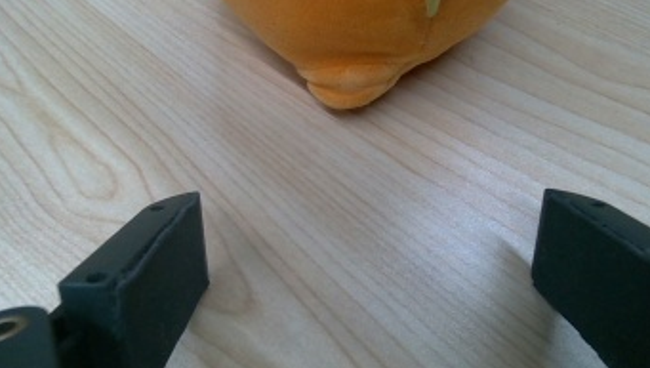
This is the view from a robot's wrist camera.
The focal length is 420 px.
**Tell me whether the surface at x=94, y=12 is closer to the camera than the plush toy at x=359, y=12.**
No

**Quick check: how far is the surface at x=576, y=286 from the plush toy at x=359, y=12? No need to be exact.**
About 7 centimeters

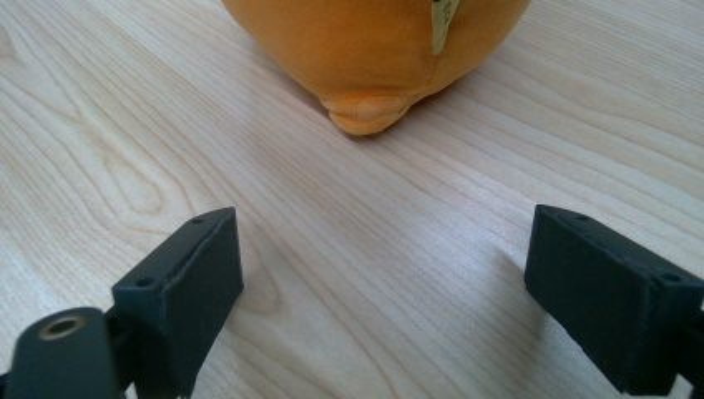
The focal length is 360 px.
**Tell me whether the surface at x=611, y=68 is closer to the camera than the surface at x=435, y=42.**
No

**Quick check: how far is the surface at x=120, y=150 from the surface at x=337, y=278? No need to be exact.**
About 9 centimeters

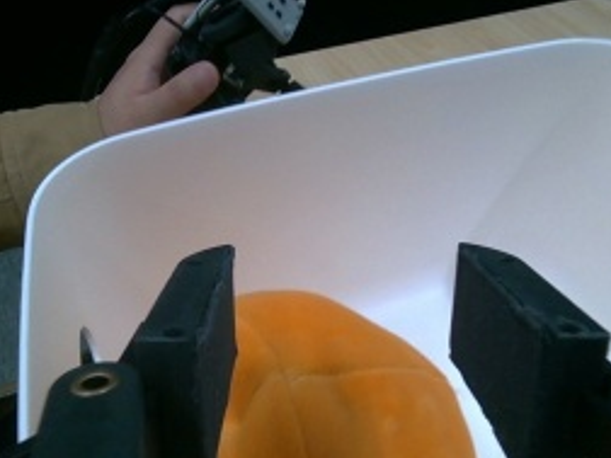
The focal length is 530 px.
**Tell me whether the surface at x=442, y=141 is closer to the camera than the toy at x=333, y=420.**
No

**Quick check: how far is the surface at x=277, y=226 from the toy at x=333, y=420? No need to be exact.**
About 13 centimeters

